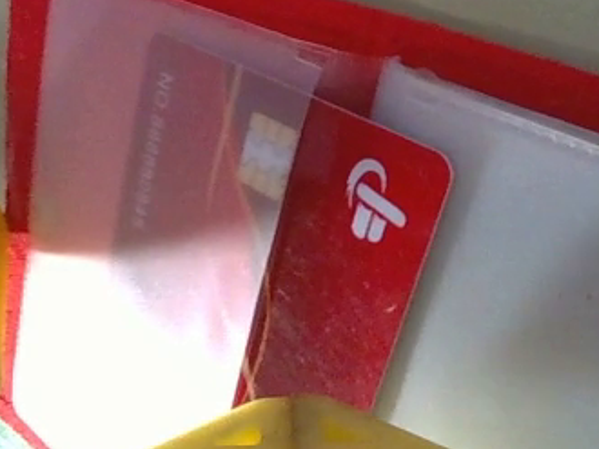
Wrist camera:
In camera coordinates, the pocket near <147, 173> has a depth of 121 mm.
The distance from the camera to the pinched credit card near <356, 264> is 103 mm.
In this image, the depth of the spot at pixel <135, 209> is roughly 125 mm.
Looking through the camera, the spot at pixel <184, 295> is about 123 mm away.
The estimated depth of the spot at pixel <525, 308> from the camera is 91 mm.
